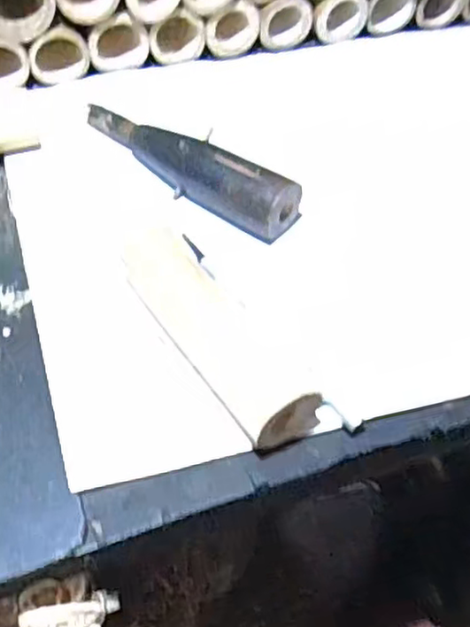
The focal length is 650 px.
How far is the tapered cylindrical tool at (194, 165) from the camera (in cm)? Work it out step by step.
Opposite edges: (87, 112), (298, 218)
True size across the view ≈ 20.5 cm
Size in pixels = √((298 − 87)² + (218 − 112)²) = 236 px
Depth = focal length × true size ÷ size in pixels = 650 × 20.5 ÷ 236 = 56.5 cm
